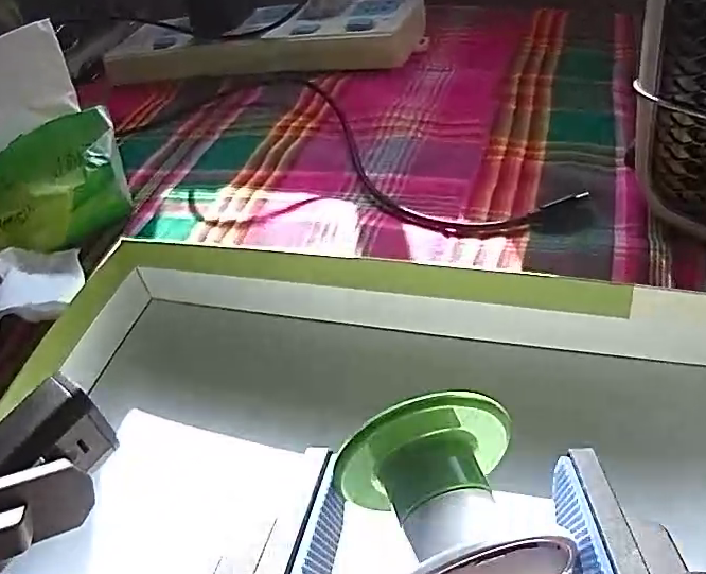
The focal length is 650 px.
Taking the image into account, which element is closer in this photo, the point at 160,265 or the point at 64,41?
the point at 160,265

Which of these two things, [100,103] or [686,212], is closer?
[686,212]

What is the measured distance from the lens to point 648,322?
0.646 feet

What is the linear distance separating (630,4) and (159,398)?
1.464 feet

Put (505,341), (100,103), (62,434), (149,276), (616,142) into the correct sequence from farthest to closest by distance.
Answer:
1. (100,103)
2. (616,142)
3. (149,276)
4. (505,341)
5. (62,434)

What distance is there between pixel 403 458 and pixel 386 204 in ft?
0.667

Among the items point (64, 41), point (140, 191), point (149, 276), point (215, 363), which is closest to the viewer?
point (215, 363)

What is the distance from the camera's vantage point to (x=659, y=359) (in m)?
0.206

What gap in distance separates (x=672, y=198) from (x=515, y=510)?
0.464 feet

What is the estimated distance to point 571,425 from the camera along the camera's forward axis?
7.81 inches

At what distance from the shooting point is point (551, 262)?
25.3 cm

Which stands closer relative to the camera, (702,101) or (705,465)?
(705,465)

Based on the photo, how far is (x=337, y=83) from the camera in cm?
40.9

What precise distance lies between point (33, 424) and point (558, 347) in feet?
0.557

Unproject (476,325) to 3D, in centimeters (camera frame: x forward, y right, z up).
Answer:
(22.6, 4.3, -1.3)

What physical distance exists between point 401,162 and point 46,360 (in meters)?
0.195

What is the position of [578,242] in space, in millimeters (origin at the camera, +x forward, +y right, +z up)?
(261, 94, 19)

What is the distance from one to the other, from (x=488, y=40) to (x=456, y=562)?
1.344ft

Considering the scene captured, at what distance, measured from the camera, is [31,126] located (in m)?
0.327

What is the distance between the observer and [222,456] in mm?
218

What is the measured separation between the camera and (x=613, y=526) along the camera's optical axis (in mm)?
88

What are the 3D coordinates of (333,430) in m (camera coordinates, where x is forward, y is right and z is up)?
(0.217, -0.007, -0.048)

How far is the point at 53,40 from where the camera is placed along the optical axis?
32.7 cm
